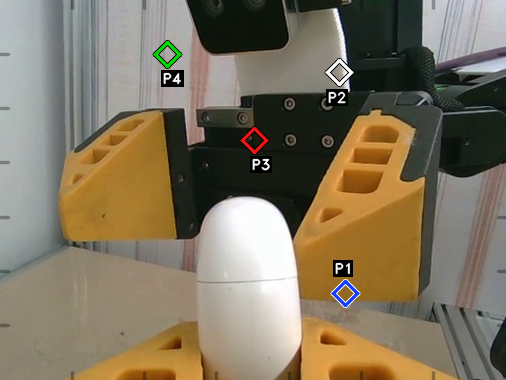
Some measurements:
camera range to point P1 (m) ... 0.102
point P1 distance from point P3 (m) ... 0.095
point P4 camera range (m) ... 0.767
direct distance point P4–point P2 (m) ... 0.662
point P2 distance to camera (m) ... 0.169
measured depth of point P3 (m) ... 0.182
